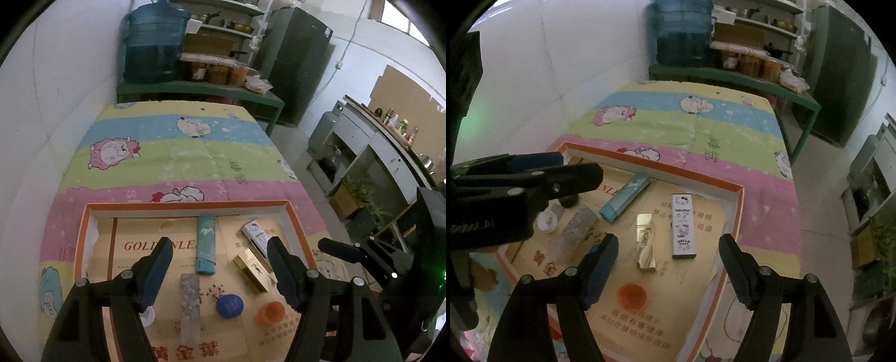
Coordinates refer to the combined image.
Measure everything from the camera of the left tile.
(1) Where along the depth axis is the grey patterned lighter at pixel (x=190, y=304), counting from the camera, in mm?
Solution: 146 millimetres
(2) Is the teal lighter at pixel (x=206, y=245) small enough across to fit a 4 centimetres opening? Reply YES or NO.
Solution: YES
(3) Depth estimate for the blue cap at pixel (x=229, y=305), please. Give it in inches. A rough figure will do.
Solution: 6 inches
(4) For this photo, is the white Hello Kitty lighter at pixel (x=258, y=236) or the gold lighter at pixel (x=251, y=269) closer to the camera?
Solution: the gold lighter
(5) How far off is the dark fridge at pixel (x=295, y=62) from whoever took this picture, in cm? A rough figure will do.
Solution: 128 centimetres
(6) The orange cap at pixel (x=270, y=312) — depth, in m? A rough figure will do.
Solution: 0.16 metres
